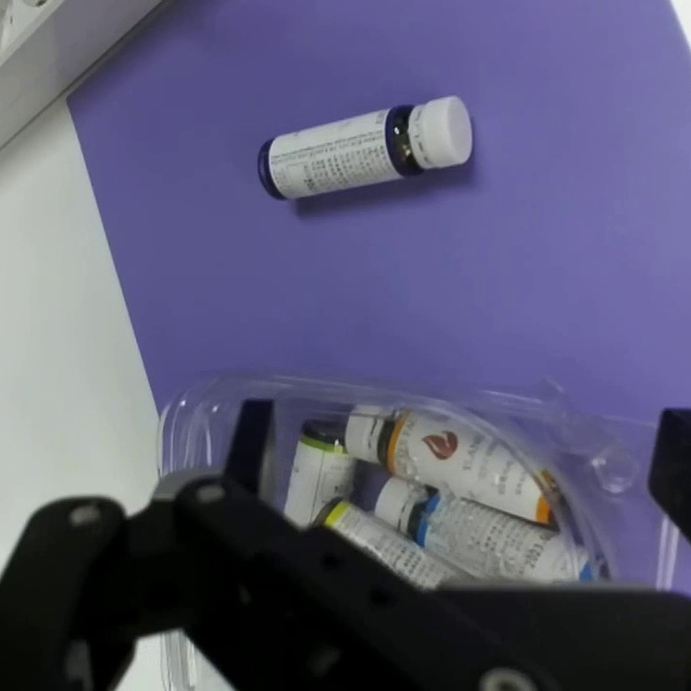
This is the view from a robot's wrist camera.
Q1. How wide is the single bottle where the fingers would close on it? In cm, please.
A1. 2.4

Q2. How long does the single bottle measure from end to end? In cm, please.
A2. 8.1

Q3. How far is the single bottle from me, looking through this camera? In cm, please.
A3. 24.1

